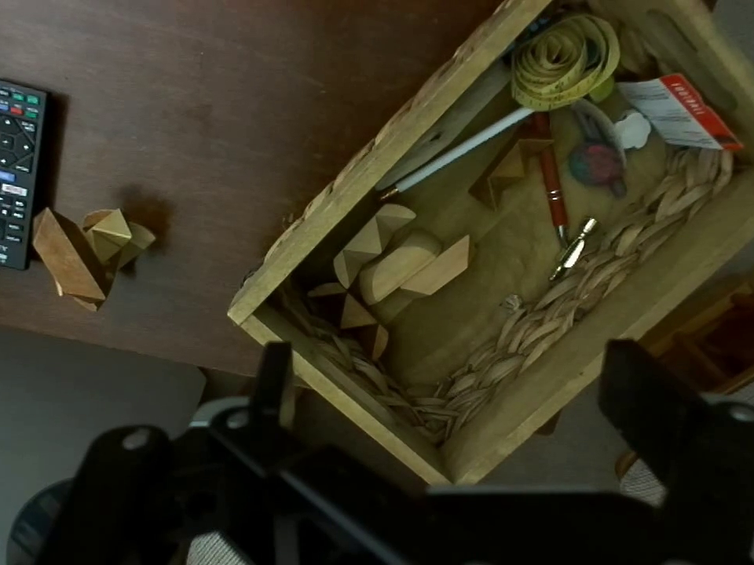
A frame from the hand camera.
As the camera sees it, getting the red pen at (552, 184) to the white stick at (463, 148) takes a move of 7.0 centimeters left, 2.1 centimeters up and 2.2 centimeters back.
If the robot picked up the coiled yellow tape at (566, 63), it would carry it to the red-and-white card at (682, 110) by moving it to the right in the frame.
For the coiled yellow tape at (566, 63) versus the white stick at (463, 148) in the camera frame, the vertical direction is up.
